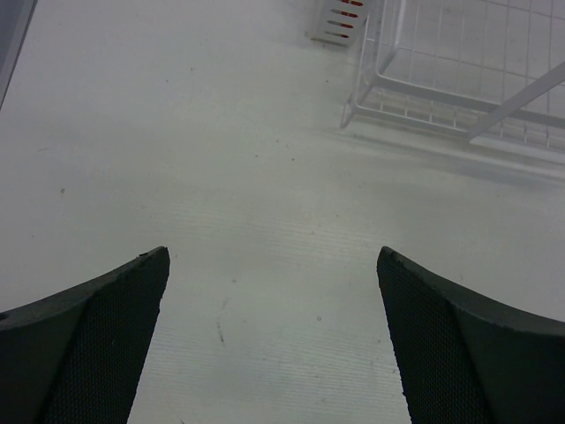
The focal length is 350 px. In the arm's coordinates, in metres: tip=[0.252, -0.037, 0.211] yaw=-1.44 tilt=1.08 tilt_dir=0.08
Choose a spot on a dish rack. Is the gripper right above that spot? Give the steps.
Dish rack: pixel (468, 70)
Where the gripper would land: (257, 287)
Offset right in the image ≈ 0.244 m
Offset up in the image ≈ 0.255 m
Image right, in the arm's axes = (cos(yaw), sin(yaw)) = (cos(-1.44), sin(-1.44)) = (0.130, -0.991)
Image up, in the arm's axes = (-sin(yaw), cos(yaw)) = (0.991, 0.130)
Move = offset right × image right + offset up × image up = 0.244 × (0.130, -0.991) + 0.255 × (0.991, 0.130) = (0.284, -0.209) m
New position = tip + move = (0.252, -0.037) + (0.284, -0.209) = (0.536, -0.246) m
Distance to move = √(0.284² + (-0.209)²) = 0.353 m
Lined up (within 0.02 m)? 0.353 ≥ 0.02, so no
